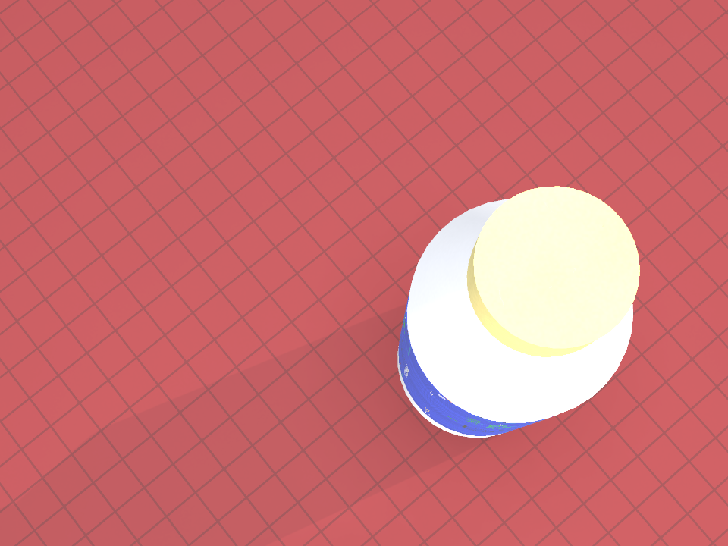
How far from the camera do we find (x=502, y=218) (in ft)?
0.605

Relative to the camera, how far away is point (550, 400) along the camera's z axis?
0.702 ft

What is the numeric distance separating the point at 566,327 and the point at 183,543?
17.8 cm

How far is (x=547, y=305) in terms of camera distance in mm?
181

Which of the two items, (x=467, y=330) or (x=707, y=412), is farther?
(x=707, y=412)

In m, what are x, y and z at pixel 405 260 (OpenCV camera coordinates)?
(0.014, -0.004, 0.331)

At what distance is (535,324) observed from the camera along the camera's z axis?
18.0cm

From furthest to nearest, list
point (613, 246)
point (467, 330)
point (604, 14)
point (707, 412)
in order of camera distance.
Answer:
point (604, 14) → point (707, 412) → point (467, 330) → point (613, 246)

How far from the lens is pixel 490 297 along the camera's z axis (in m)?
0.181

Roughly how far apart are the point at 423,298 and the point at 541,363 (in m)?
0.032

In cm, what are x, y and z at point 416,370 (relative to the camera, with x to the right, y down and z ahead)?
(1.3, 2.4, 24.9)

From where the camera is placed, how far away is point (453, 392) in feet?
0.726

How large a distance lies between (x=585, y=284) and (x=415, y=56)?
18.1 cm

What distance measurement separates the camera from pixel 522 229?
0.184 meters

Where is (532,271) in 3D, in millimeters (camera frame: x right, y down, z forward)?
(30, 0, 182)

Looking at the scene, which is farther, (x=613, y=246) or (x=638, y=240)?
(x=638, y=240)

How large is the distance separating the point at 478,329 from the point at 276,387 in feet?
0.442

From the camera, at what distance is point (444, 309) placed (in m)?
0.210

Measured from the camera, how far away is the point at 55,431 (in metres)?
0.320

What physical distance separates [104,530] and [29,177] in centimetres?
11.8

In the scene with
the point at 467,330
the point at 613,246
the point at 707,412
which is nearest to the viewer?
the point at 613,246

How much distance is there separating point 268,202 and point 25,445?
109mm

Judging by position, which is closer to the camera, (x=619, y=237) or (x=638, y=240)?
(x=619, y=237)
